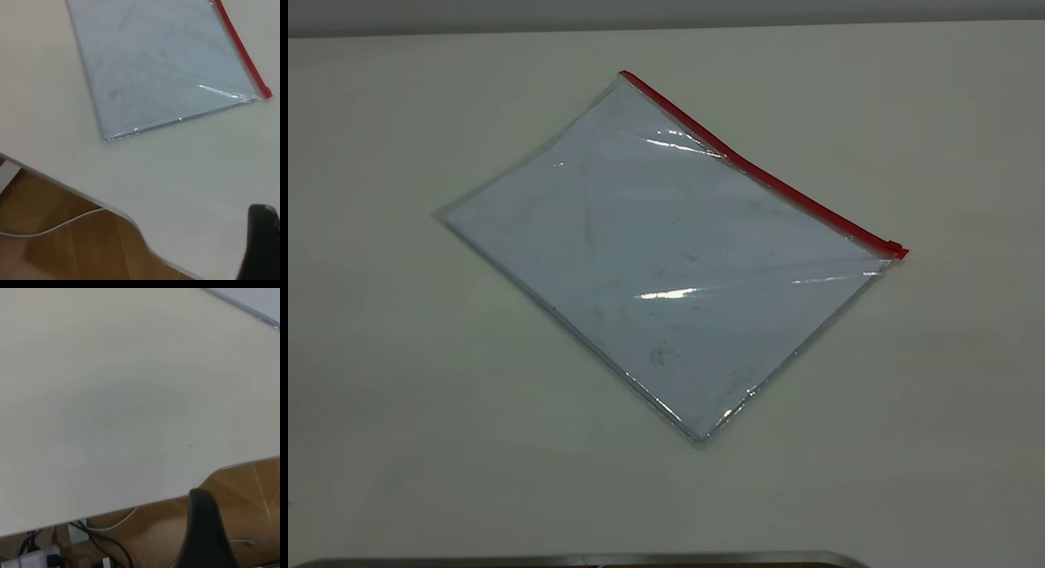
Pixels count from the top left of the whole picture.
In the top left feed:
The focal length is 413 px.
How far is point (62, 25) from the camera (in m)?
0.634
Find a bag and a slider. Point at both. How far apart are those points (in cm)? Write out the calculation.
Bag: at (157, 48), depth ≈ 61.1 cm
Slider: at (268, 94), depth ≈ 57.0 cm
Offset across the image ≈ 17.2 cm
Depth offset = 61.1 - 57.0 = 4.1 cm
Distance = √(offset across the image² + depth offset²) = √(17.2² + 4.1²) = 17.7 cm
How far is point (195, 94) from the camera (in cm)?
56.8
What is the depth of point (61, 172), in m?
0.505
